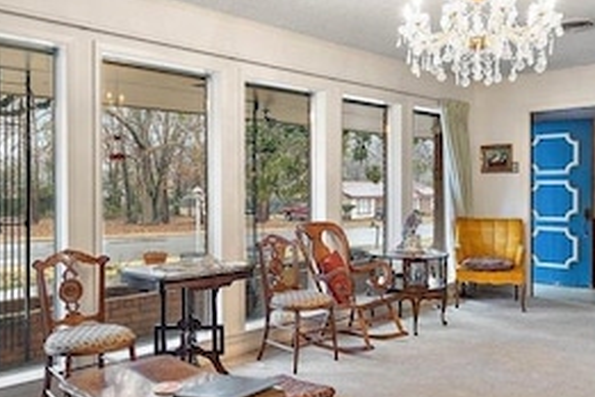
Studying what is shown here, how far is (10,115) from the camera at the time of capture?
3.69 meters

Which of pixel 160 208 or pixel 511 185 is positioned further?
pixel 511 185

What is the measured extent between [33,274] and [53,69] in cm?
130

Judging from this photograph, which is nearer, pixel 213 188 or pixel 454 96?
pixel 213 188

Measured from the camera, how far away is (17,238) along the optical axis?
12.2ft

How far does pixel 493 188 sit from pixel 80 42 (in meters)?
5.04

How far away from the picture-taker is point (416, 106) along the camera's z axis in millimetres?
6578

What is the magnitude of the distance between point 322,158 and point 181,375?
3235 mm

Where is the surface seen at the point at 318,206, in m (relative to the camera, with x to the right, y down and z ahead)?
(0.19, 0.08, 5.67)

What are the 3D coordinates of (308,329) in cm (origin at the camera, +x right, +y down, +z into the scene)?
(10, 114, 526)

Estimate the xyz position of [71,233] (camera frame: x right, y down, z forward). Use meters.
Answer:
(-1.42, 0.23, 3.81)

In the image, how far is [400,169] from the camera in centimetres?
635

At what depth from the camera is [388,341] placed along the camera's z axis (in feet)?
16.8

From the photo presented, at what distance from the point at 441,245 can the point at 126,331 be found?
14.7 feet

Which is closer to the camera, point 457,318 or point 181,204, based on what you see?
point 181,204

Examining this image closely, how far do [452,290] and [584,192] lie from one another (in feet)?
7.92

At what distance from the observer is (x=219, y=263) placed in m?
4.28

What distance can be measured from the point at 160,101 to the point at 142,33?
537 mm

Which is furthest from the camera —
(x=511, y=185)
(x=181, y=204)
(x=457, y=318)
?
(x=511, y=185)

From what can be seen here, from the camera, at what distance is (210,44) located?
4586mm

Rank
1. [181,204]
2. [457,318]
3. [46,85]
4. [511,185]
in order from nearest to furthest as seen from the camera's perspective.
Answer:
1. [46,85]
2. [181,204]
3. [457,318]
4. [511,185]

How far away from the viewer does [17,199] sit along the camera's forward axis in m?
3.72

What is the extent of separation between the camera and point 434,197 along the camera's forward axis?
275 inches
